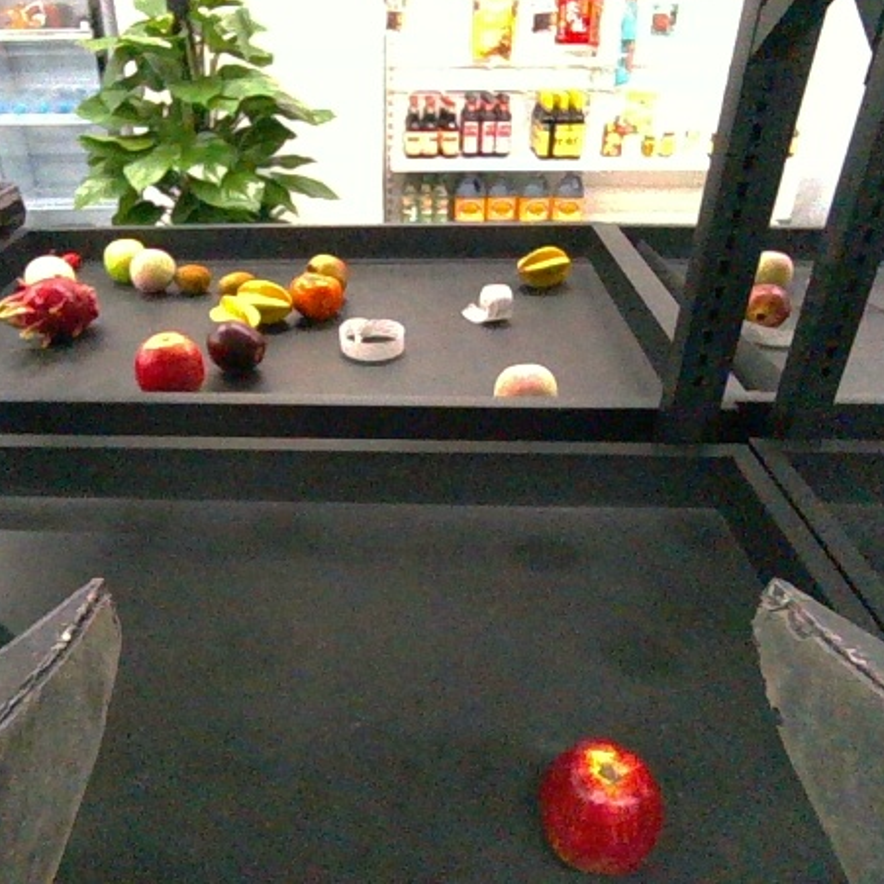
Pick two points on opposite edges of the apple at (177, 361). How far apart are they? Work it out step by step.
Actual size ≈ 8.7 cm
Opposite edges: (136, 361), (202, 361)
Apparent size = 202 - 136 = 66 px
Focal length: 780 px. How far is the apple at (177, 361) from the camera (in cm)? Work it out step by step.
Depth = focal length × actual size / apparent size = 780 × 8.7 / 66 = 102.8 cm
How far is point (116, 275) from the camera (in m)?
1.468
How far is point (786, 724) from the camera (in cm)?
9.3
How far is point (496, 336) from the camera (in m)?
1.232
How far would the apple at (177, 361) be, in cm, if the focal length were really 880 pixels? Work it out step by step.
Depth = focal length × actual size / apparent size = 880 × 8.7 / 66 = 116.0 cm
